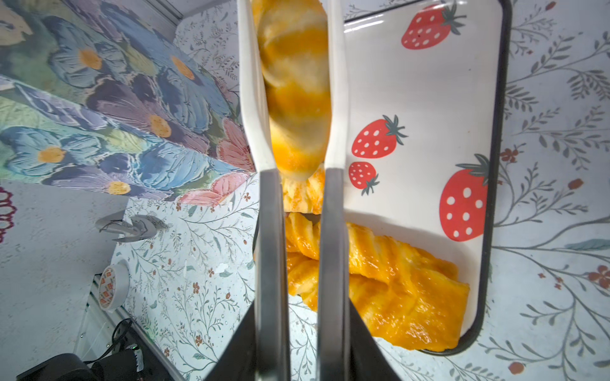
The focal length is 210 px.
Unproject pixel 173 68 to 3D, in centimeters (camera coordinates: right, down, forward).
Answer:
(-17.5, -14.8, 28.7)

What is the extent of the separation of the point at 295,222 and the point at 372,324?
12.3 cm

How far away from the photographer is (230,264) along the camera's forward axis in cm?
35.2

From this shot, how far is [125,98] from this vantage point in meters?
0.21

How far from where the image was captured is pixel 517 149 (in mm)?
200

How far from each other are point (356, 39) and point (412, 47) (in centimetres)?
7.8

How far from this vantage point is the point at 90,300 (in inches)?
22.71

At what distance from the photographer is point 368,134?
10.68 inches

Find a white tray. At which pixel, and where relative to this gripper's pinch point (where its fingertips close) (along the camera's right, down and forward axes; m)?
(429, 98), offset (0.145, -0.143, 0.148)

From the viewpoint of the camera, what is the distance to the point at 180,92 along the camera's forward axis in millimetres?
281

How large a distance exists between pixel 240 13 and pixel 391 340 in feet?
0.80

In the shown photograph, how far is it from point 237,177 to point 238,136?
0.238 ft

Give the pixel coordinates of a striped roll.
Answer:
[297, 98]

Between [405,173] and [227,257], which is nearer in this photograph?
[405,173]

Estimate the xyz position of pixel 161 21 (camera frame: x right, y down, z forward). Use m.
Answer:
(-0.414, -0.447, 0.619)

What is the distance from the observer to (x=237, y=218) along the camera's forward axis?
0.36 metres

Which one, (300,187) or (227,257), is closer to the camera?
(300,187)

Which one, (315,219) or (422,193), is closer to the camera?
(422,193)

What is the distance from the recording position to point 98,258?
59.4 centimetres
